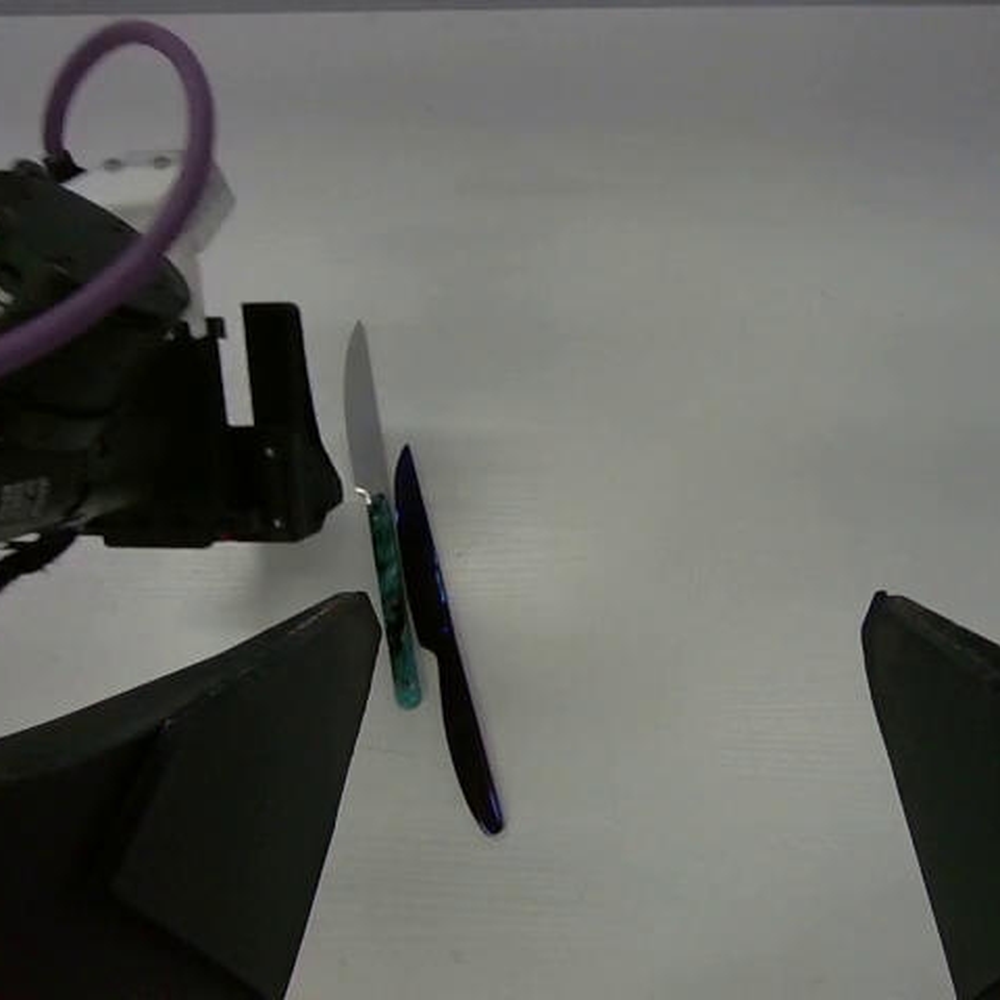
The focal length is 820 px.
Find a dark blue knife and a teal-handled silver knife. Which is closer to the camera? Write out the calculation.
Dark blue knife: pixel (428, 598), depth ≈ 43.4 cm
Teal-handled silver knife: pixel (359, 384), depth ≈ 48.2 cm
Depths: 43.4 < 48.2
Closer to the camera: dark blue knife
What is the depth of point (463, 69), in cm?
56.2
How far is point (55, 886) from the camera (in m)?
0.067
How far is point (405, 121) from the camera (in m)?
0.549
